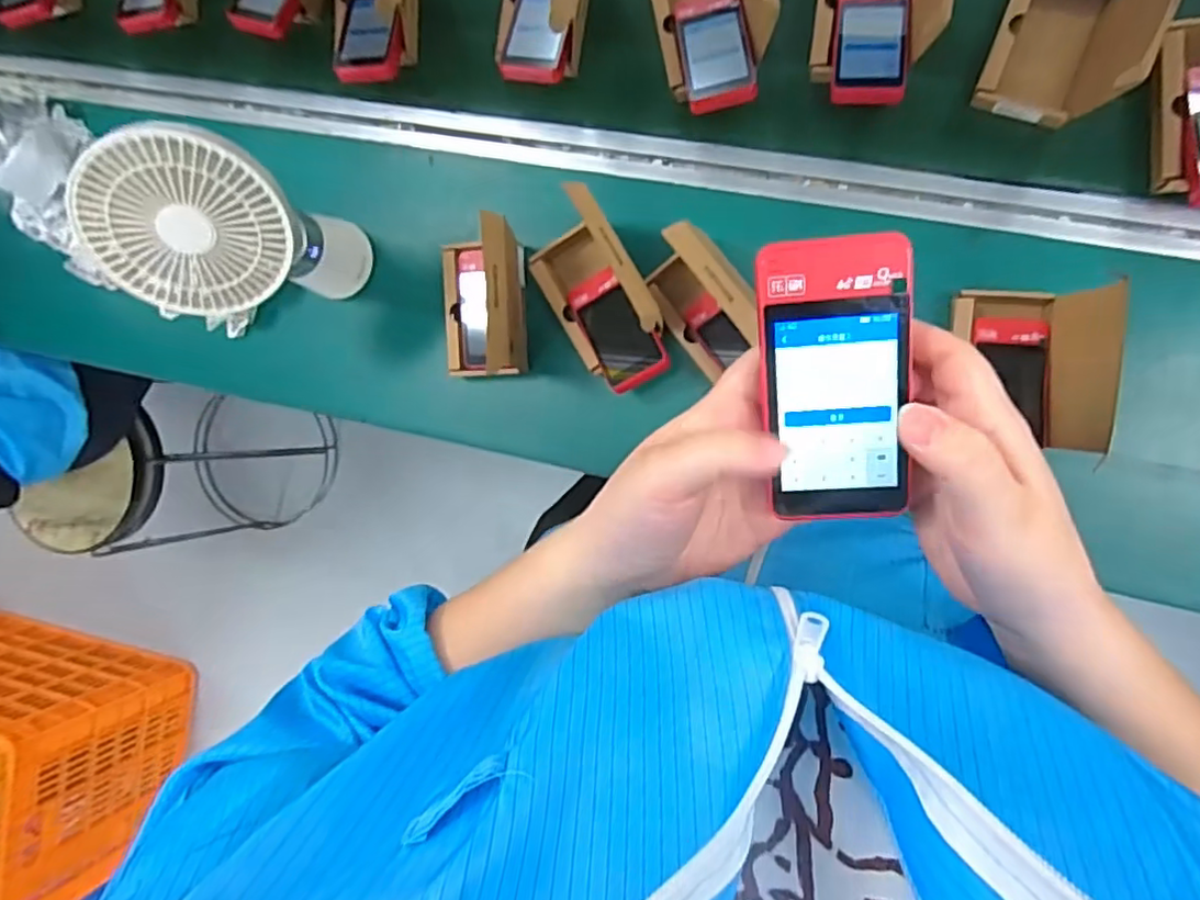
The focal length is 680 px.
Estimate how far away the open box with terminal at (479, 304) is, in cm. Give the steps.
Edge pixels: (480, 210), (488, 376)
Actual size ≈ 16.0 cm
Size in pixels = sqrt((488 - 480)^2 + (376 - 210)^2) = 166 px
Distance from the camera = focal length * actual size / size in pixels = 680 * 16.0 / 166 = 65.5 cm
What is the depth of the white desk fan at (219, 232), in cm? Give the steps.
Edge pixels: (106, 134), (352, 297)
Actual size ≈ 26.9 cm
Size in pixels = sqrt((352 - 106)^2 + (297 - 134)^2) = 295 px
Distance from the camera = focal length * actual size / size in pixels = 680 * 26.9 / 295 = 62.0 cm
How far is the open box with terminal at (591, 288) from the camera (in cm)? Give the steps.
Edge pixels: (562, 186), (669, 368)
Actual size ≈ 19.6 cm
Size in pixels = sqrt((669 - 562)^2 + (368 - 186)^2) = 211 px
Distance from the camera = focal length * actual size / size in pixels = 680 * 19.6 / 211 = 63.2 cm
